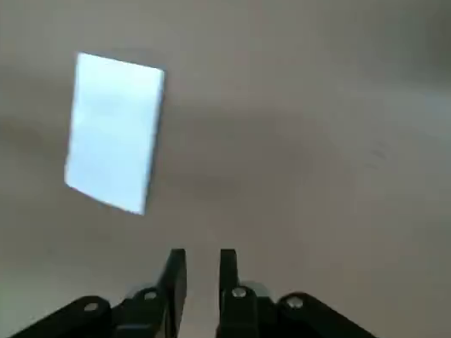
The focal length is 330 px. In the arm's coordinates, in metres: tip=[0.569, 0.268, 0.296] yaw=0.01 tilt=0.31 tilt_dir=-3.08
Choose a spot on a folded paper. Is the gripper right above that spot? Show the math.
Folded paper: pixel (114, 132)
Going straight down, the gripper lands at: (283, 161)
Gap right in the picture ~ -0.254 m
Gap up in the picture ~ 0.034 m
Picture right, in the arm's axes = (cos(yaw), sin(yaw)) = (cos(0.01), sin(0.01)) = (1.000, 0.010)
Picture up, in the arm's axes = (-sin(yaw), cos(yaw)) = (-0.010, 1.000)
Move = gap right * picture right + gap up * picture up = -0.254 * (1.000, 0.010) + 0.034 * (-0.010, 1.000) = (-0.254, 0.031) m
Goal = tip + move = (0.569, 0.268) + (-0.254, 0.031) = (0.315, 0.299) m
Length of the move = sqrt((-0.254)**2 + 0.031**2) = 0.256 m
Lined up (within 0.02 m)? 0.256 >= 0.02, so no
